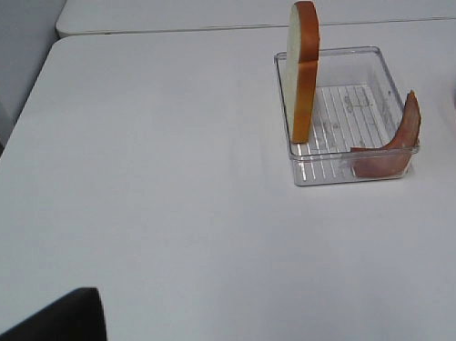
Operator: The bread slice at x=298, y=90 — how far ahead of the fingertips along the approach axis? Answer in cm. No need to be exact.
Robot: 38cm.
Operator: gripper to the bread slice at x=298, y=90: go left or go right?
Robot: Right.
